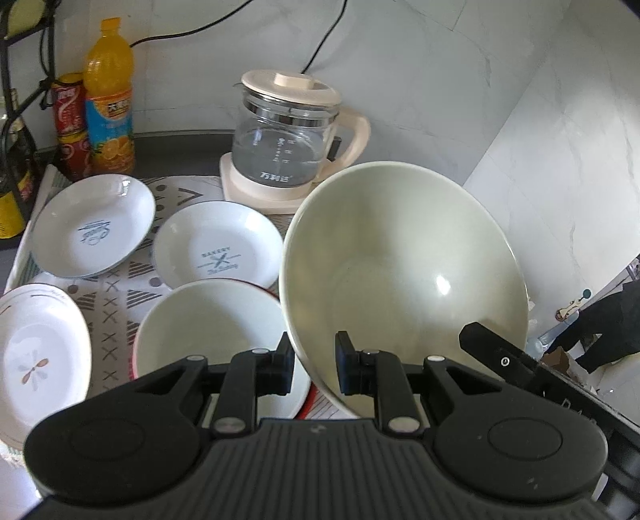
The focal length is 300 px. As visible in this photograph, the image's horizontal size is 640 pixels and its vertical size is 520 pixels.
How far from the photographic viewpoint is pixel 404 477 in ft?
0.141

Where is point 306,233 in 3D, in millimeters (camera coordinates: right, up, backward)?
(-5, 17, -149)

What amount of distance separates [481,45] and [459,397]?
81.6 centimetres

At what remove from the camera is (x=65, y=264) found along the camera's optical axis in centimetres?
31.3

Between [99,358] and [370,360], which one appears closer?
[370,360]

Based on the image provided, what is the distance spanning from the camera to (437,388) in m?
0.079

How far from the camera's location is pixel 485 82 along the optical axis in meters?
0.601

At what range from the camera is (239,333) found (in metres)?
0.297

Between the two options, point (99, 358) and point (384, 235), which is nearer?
point (384, 235)

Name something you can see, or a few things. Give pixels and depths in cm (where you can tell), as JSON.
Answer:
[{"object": "glass kettle", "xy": [288, 132]}, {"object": "orange juice bottle", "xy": [108, 100], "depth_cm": 31.4}, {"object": "red-rimmed bowl", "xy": [212, 328], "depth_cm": 28.7}, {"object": "flower-patterned plate", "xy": [36, 356]}, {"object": "large pale bowl", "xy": [404, 260], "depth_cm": 19.8}, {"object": "blue logo", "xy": [94, 228], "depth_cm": 36.3}]

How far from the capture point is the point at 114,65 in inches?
11.04

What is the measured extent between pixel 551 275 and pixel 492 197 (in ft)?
1.095

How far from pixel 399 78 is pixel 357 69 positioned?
11.1 centimetres

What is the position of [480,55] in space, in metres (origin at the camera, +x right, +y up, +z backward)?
(0.414, 0.536, -0.523)

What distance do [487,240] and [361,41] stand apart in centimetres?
51.4

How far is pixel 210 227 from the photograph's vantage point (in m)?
0.421

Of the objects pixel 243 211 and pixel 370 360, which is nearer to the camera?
pixel 370 360

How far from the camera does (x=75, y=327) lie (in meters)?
0.258
